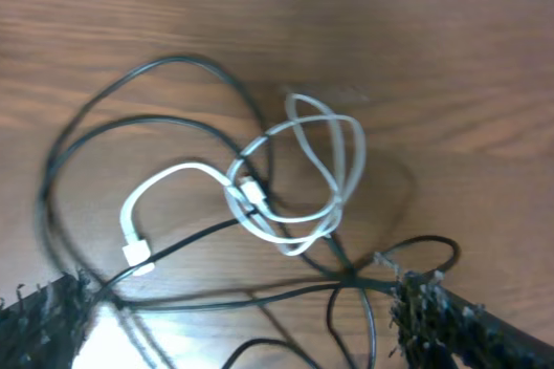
Compared with the jaws, the small white plug at [136, 251] is off to the left.
For the fingertips to be even with the small white plug at [136, 251], the arm must advance 160mm.
